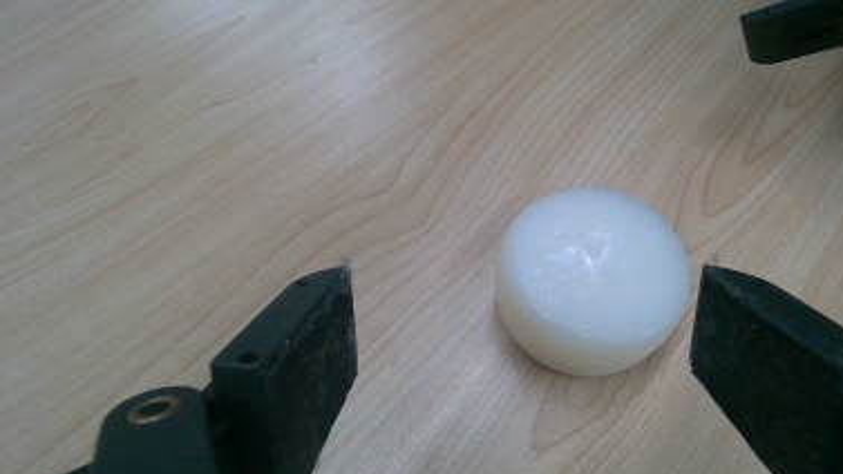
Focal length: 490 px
[request] Give me the width of the puck, please.
[reply] It's about 6.3cm across.
[request] the depth at the puck?
[reply] Maybe 15.5cm.
